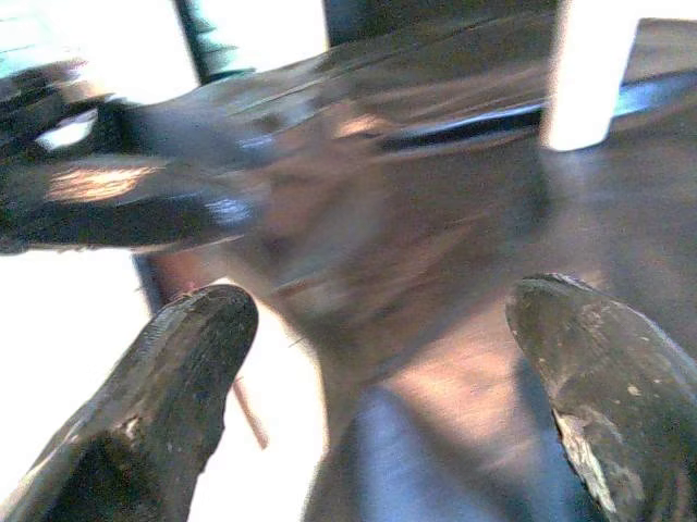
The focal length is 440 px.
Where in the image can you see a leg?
(588, 75)

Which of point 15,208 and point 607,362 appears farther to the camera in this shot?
point 15,208

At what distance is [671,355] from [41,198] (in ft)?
0.403

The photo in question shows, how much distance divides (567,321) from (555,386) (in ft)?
0.042

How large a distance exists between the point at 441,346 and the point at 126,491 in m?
0.113

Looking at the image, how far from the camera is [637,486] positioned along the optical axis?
63mm

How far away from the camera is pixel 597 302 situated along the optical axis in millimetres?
75

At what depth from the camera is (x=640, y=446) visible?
62mm

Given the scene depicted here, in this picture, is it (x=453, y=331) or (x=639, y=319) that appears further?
(x=453, y=331)

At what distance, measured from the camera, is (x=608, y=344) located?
2.65 inches

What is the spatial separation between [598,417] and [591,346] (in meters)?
0.011

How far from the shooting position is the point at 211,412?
0.074 metres

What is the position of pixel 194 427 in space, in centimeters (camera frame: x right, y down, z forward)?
(-2.4, 2.7, 6.8)

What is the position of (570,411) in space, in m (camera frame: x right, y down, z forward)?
(0.038, 0.027, 0.075)

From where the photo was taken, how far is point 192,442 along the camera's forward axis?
68 millimetres

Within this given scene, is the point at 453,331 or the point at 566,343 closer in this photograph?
the point at 566,343

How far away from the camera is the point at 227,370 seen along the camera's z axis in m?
0.081

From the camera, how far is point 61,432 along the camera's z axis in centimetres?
6.1
